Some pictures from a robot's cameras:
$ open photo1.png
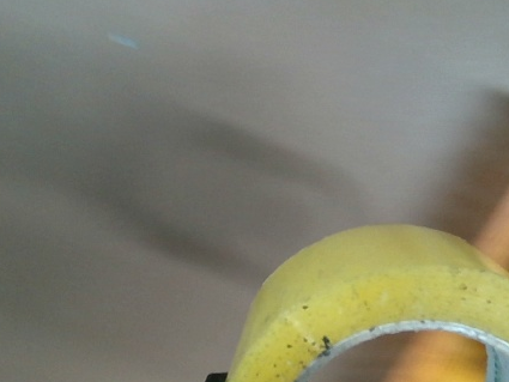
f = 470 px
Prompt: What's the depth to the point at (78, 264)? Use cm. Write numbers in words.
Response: thirty-nine centimetres

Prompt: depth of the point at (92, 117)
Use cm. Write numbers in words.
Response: thirty-seven centimetres

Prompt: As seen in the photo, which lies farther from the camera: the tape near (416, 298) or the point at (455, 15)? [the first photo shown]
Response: the point at (455, 15)

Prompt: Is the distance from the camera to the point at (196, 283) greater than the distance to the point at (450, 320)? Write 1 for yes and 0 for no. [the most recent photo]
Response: 1

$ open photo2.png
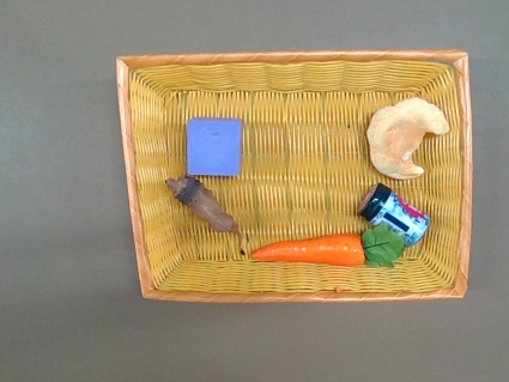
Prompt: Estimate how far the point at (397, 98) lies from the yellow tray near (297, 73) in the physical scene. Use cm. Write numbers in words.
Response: thirteen centimetres

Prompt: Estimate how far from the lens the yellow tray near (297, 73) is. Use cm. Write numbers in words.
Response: fifty-four centimetres

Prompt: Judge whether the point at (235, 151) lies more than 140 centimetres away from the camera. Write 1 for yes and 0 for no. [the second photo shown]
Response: 0

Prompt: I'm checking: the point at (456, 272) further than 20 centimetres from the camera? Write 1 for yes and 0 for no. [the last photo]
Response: 1

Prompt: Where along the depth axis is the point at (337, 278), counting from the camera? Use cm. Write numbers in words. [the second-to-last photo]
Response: twelve centimetres

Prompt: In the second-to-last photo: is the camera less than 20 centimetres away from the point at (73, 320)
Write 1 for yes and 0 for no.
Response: 0

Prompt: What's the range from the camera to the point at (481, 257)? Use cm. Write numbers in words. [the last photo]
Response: fifty-eight centimetres

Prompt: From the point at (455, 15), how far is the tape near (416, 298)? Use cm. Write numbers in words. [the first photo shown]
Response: twenty-seven centimetres

